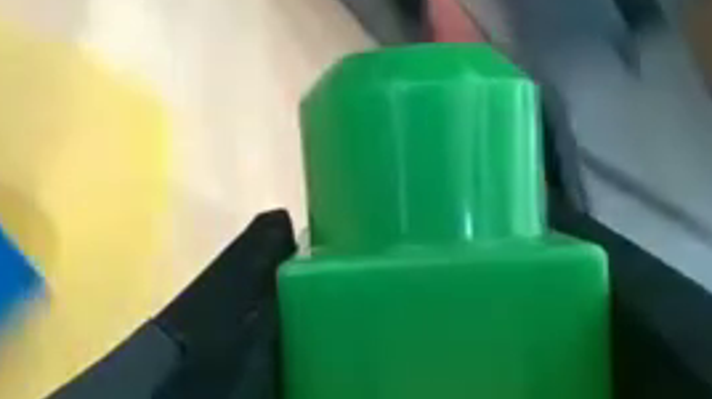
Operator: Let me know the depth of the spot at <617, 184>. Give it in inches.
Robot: 97.8
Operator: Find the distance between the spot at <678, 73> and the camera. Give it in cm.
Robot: 332.3
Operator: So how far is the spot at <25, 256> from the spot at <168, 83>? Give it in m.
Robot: 0.130
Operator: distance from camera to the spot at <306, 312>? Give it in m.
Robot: 0.081
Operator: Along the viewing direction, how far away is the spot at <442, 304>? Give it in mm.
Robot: 81
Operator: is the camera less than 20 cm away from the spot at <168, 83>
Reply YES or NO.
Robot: NO
